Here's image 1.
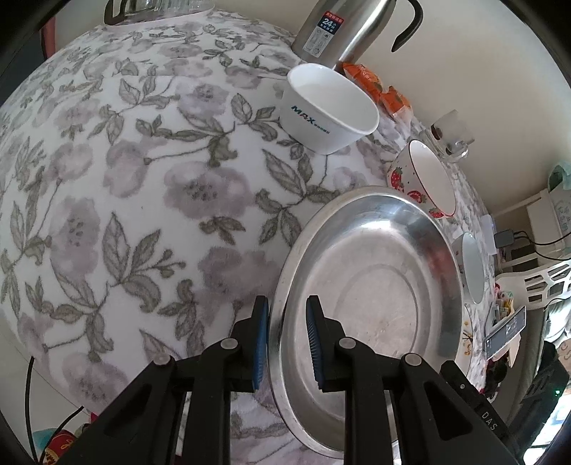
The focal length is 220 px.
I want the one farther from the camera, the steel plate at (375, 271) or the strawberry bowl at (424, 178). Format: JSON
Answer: {"answer": "strawberry bowl"}
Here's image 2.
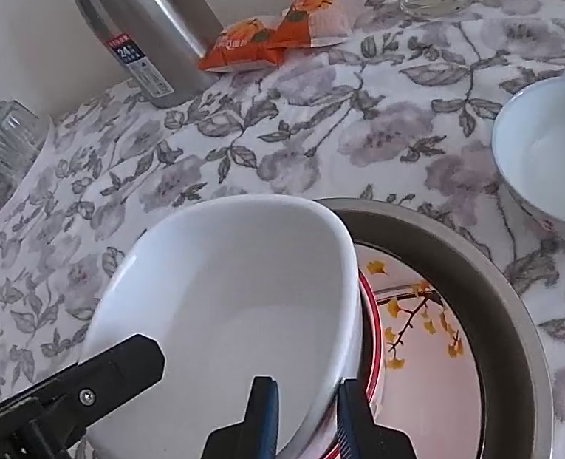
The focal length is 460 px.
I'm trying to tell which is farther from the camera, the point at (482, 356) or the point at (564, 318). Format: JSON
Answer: {"answer": "point at (564, 318)"}
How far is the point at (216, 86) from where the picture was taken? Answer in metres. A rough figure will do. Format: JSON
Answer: {"answer_m": 0.51}
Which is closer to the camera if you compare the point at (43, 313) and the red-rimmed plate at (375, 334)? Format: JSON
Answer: {"answer": "red-rimmed plate at (375, 334)"}
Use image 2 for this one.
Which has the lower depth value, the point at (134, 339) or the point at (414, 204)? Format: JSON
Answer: {"answer": "point at (134, 339)"}
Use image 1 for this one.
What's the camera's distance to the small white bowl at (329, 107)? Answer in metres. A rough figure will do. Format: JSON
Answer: {"answer_m": 0.25}
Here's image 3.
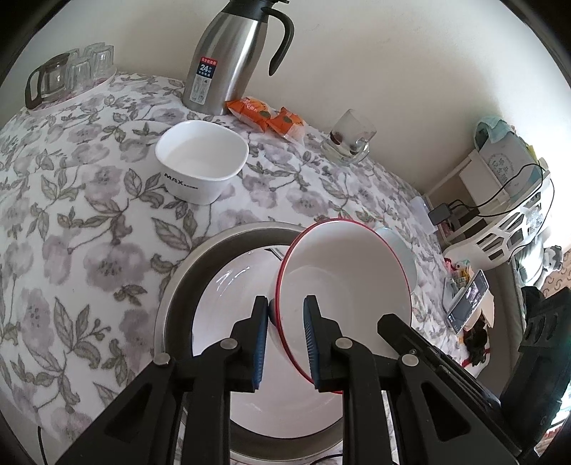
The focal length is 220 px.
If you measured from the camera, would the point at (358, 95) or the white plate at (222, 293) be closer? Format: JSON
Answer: {"answer": "white plate at (222, 293)"}
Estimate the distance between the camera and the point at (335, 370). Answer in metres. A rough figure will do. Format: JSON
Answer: {"answer_m": 0.07}
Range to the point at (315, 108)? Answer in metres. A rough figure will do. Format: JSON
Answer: {"answer_m": 0.49}
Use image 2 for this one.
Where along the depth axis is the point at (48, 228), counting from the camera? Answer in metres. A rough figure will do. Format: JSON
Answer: {"answer_m": 0.52}
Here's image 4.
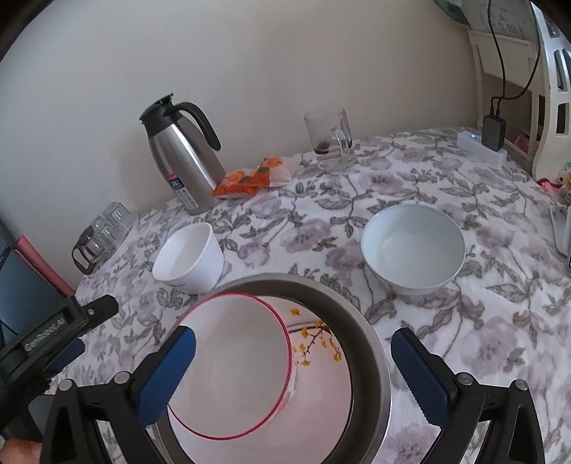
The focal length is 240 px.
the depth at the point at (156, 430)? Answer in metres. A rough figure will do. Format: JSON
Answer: {"answer_m": 0.14}
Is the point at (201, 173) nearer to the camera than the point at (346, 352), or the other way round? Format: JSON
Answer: {"answer": "point at (346, 352)"}
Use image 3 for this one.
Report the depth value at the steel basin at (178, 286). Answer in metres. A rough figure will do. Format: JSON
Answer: {"answer_m": 0.15}
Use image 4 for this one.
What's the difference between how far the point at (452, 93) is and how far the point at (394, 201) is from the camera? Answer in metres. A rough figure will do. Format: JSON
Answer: {"answer_m": 0.09}
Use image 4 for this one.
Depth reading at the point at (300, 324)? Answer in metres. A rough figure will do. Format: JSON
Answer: {"answer_m": 0.20}
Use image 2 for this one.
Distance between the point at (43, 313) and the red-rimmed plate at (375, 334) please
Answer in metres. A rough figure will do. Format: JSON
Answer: {"answer_m": 0.40}
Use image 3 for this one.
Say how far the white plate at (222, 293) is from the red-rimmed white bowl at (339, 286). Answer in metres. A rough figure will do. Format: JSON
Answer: {"answer_m": 0.10}
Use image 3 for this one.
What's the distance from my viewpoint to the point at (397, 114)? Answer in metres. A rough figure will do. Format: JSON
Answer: {"answer_m": 0.47}
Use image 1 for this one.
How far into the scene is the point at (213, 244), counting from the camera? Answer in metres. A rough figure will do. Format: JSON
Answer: {"answer_m": 0.17}
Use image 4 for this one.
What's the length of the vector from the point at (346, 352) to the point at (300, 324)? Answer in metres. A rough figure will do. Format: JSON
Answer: {"answer_m": 0.05}
